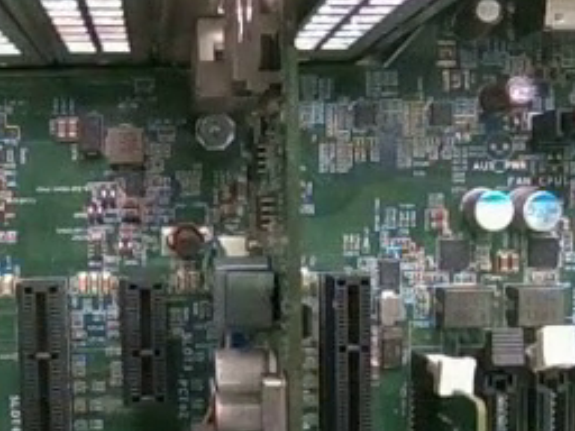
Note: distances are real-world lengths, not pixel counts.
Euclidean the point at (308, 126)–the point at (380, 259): 3 cm
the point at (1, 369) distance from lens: 17 cm
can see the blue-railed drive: no
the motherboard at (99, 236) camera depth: 18 cm
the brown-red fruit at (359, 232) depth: not found
